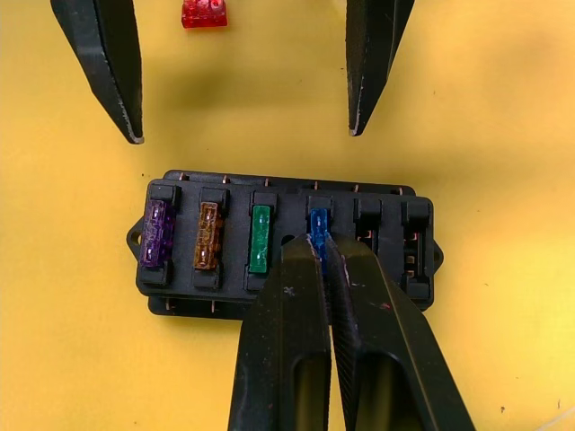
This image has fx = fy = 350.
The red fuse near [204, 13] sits 144 millimeters from the camera.
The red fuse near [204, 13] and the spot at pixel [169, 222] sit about 92 millimeters from each other.
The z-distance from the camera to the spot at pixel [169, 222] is 114 millimeters.
